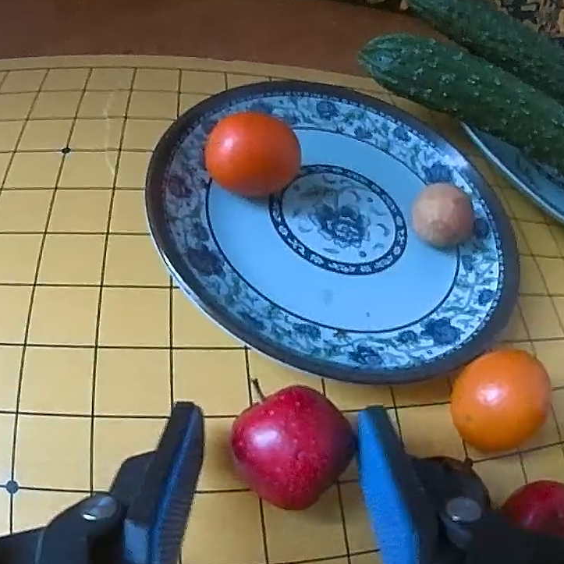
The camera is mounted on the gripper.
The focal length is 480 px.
The red apple at pixel x=291, y=446 doesn't move. Which way, right or left, does the larger orange at pixel x=500, y=400 need to travel in the image to reach it?

Left

Is the larger orange at pixel x=500, y=400 located up or down from the small red fruit at pixel x=544, y=505, as seen in the picture?

Up

If the gripper fingers can only open to 68 millimeters, is the red apple at pixel x=291, y=446 too wide to fit between them?

No

To head to the blue-patterned plate at pixel x=335, y=324, should the red apple at pixel x=291, y=446 move down or up in the image?

Up

